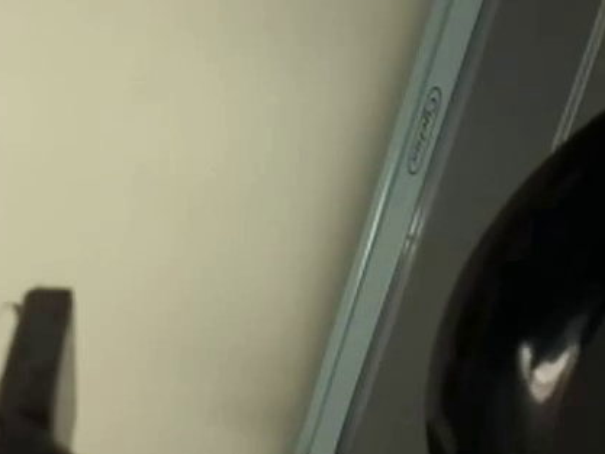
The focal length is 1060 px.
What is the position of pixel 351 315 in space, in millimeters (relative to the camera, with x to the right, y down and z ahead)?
(15, 29, 357)

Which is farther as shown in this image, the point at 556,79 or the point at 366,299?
the point at 366,299

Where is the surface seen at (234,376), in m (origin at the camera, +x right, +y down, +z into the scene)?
(-0.025, 0.054, 0.385)

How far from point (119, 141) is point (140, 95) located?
0.056 feet

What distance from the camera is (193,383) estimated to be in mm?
383

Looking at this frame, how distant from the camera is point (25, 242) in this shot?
0.347 metres

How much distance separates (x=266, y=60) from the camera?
34.1 centimetres

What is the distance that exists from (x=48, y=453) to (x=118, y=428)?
281mm

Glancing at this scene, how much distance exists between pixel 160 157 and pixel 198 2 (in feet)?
0.172

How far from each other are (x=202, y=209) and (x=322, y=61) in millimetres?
63

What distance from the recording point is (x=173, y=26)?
0.329 meters

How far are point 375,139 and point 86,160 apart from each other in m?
0.096

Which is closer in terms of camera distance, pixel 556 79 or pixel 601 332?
pixel 601 332

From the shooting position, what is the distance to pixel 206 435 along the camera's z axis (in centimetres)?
39.3

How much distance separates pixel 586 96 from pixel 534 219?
97 millimetres

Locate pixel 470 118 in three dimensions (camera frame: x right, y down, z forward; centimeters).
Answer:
(4.6, -3.0, 30.5)

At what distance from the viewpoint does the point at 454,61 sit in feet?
1.019

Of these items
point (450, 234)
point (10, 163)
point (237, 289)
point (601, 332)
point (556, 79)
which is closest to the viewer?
point (601, 332)

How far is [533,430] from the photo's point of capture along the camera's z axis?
0.616ft

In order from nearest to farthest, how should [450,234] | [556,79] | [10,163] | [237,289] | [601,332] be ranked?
[601,332] → [556,79] → [450,234] → [10,163] → [237,289]

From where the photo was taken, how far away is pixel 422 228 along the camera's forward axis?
12.65 inches

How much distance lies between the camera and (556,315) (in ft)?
0.593

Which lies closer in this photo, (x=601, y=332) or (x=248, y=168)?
(x=601, y=332)
